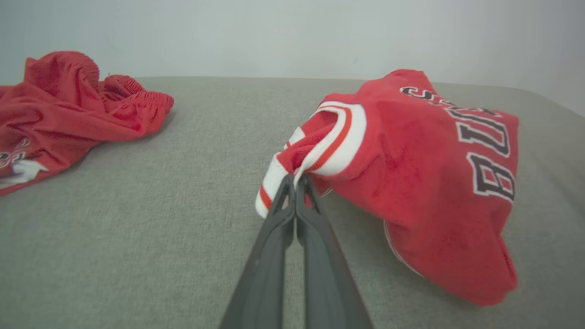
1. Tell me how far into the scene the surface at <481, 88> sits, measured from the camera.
471 millimetres
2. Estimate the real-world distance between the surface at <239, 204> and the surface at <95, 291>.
111 millimetres
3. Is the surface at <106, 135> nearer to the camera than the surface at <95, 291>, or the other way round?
The surface at <95, 291>
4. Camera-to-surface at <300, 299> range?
145 millimetres
